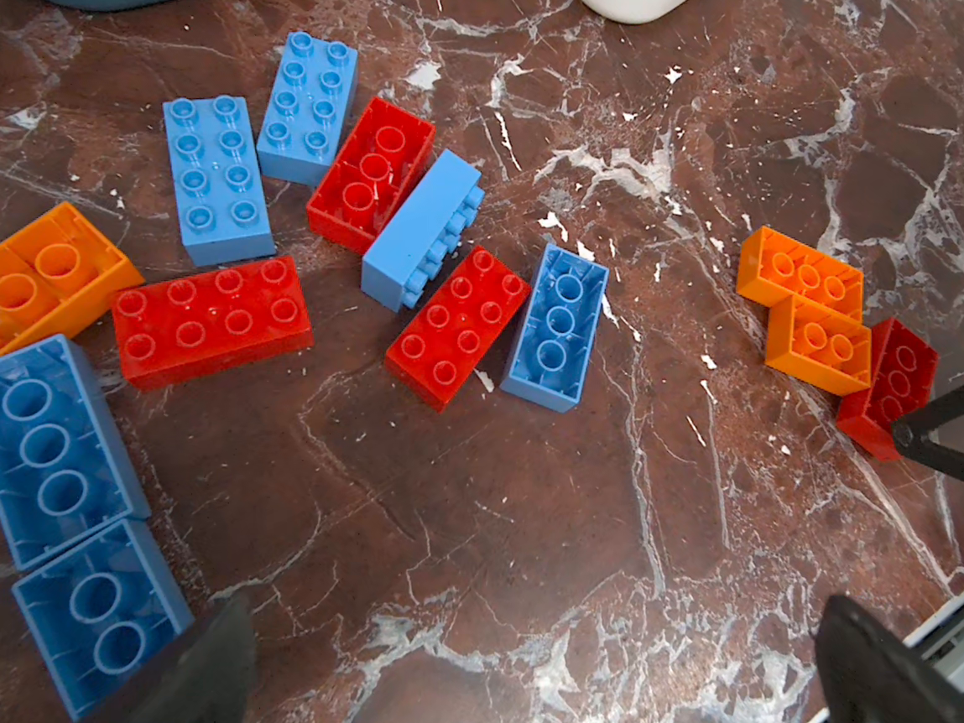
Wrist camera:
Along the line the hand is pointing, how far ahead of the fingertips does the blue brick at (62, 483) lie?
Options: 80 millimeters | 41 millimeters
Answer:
80 millimeters
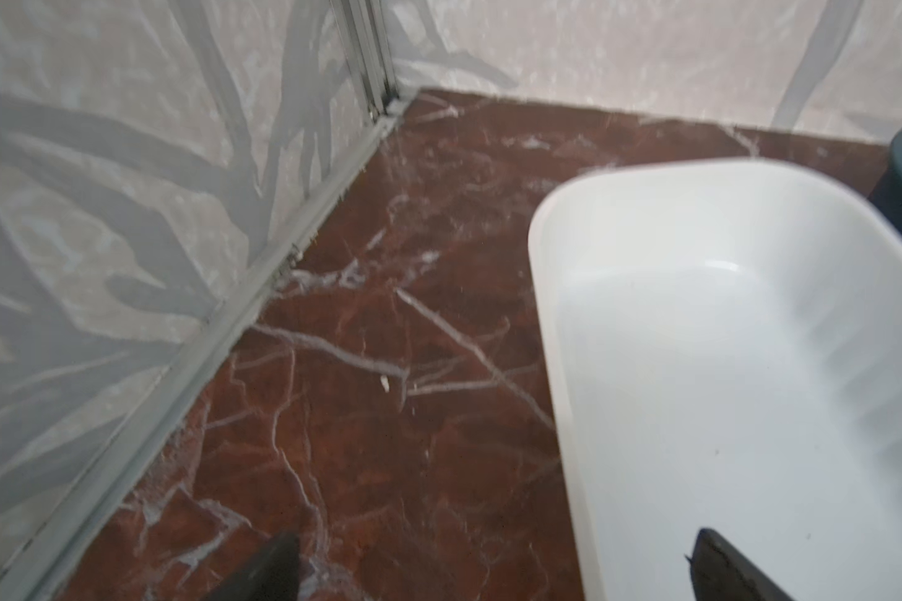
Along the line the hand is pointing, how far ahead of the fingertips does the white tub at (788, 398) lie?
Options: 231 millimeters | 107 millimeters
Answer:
107 millimeters
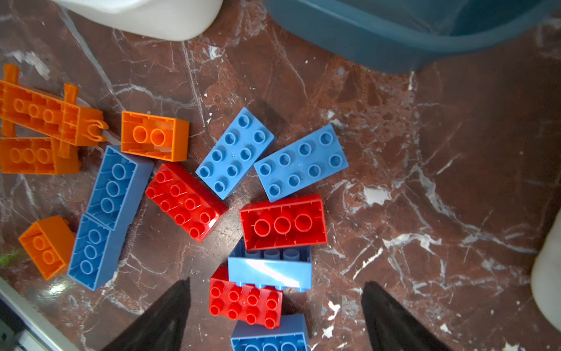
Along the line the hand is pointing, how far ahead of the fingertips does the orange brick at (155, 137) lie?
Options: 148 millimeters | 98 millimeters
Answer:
98 millimeters
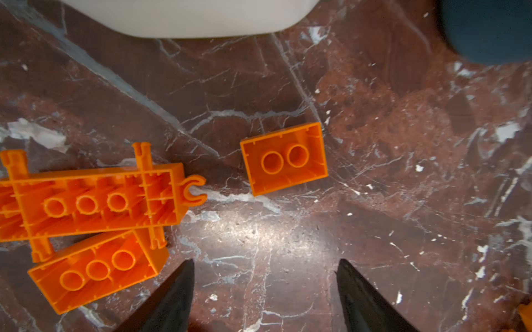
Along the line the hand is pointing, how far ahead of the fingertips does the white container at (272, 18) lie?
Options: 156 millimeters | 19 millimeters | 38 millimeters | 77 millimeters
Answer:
77 millimeters
